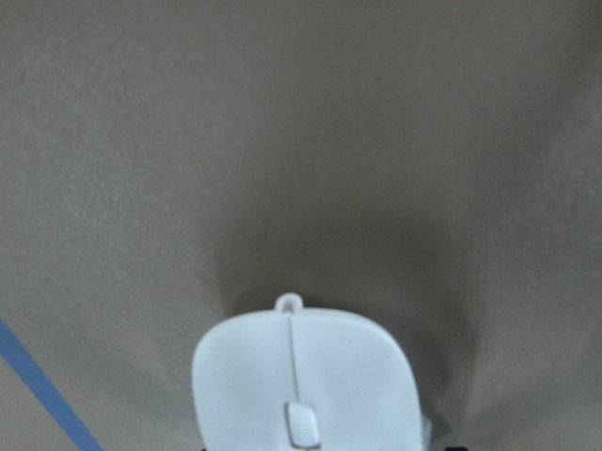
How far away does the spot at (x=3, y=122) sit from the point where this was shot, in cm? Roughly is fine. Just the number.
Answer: 9
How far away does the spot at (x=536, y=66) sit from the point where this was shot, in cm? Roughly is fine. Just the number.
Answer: 8
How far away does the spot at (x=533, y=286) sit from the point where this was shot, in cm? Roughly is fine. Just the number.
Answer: 11
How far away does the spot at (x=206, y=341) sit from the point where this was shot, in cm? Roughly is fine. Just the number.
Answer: 12
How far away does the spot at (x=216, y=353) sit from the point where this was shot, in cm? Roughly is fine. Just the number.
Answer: 12
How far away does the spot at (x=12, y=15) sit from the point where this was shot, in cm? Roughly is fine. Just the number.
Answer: 8
